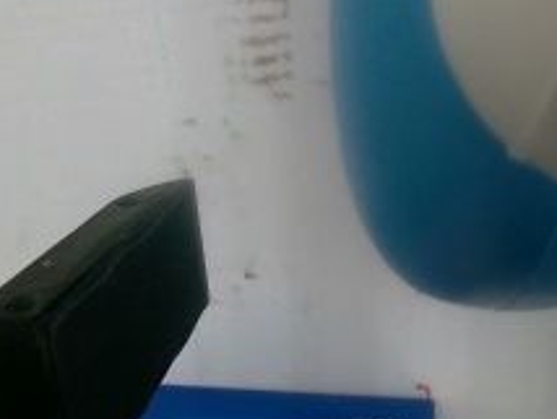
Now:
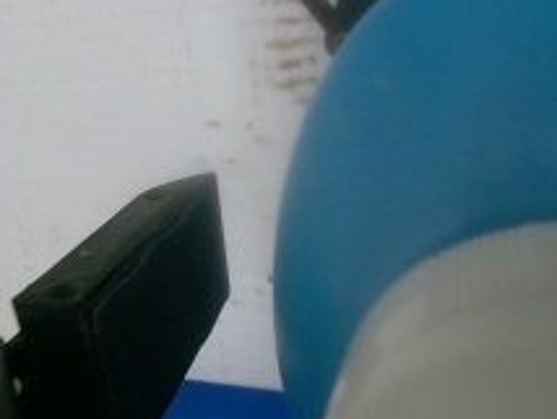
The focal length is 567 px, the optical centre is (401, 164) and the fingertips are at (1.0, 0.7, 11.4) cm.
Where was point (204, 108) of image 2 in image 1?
[179, 105]
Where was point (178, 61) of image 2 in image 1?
[152, 60]
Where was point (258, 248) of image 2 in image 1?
[236, 245]
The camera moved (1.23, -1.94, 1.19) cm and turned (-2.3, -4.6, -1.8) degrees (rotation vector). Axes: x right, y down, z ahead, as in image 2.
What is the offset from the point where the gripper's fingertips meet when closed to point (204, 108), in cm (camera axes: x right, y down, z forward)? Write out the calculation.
In image 1: (179, 105)
Lens distortion: small
Without the rotation = (179, 105) rotated by (2.3, 4.6, 1.8) degrees = (231, 78)
Disparity in y = 78 − 108 = -30 px
Pixels from centre = 78 − 164 = -86 px
Depth = (focal length × move down − pixels from centre × move ahead) / disparity = (567 × (-1.94) − (-86) × 1.19) / (-30) = (-1099.98 − (-102.34)) / (-30) = -997.64 / (-30) = 33.3 cm
Right of the camera = (x − centre x) × depth / focal length = (204 − 401) × 33.3 / 567 = -11.6 cm
Down from the camera = (y − centre y) × depth / focal length = (108 − 164) × 33.3 / 567 = -3.3 cm
Offset = (right, down, depth) − fingertips = (-11.6, -3.3, 33.3) − (1.0, 0.7, 11.4) = (-12.6, -4.0, 21.9) cm
Would the fingertips close on that exact spot? no
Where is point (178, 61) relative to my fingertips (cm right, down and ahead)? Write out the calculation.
In image 1: (152, 60)
Lens distortion: small
Without the rotation = (152, 60) rotated by (2.3, 4.6, 1.8) degrees = (206, 33)
Disparity in x = 206 − 178 = 28 px
Pixels from centre = 206 − 401 = -195 px
Depth = (focal length × move right − pixels from centre × move ahead) / disparity = (567 × 1.23 − (-195) × 1.19) / 28 = (697.41 − (-232.05)) / 28 = 929.46 / 28 = 33.2 cm
Right of the camera = (x − centre x) × depth / focal length = (178 − 401) × 33.2 / 567 = -13.1 cm
Down from the camera = (y − centre y) × depth / focal length = (61 − 164) × 33.2 / 567 = -6.0 cm
Offset = (right, down, depth) − fingertips = (-13.1, -6.0, 33.2) − (1.0, 0.7, 11.4) = (-14.1, -6.7, 21.8) cm
Would the fingertips close on that exact spot? no
